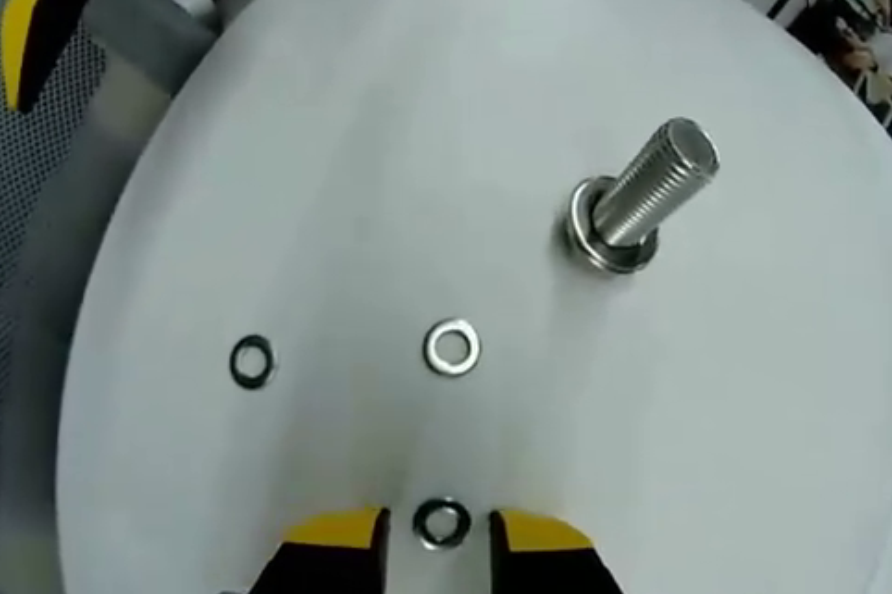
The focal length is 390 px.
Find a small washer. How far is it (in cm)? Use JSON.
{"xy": [452, 369], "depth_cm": 12.8}
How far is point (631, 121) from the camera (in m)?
0.143
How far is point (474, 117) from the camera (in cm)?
14.3
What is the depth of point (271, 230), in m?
0.138
